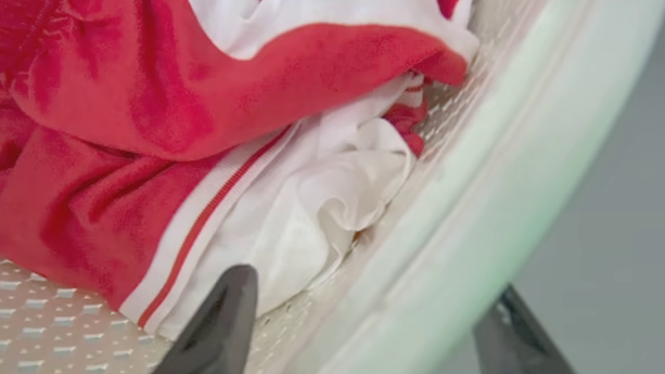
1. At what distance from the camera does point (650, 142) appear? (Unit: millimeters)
255 mm
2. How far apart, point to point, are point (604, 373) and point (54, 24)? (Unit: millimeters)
276 mm
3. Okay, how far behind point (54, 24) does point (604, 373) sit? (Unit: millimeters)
52 mm
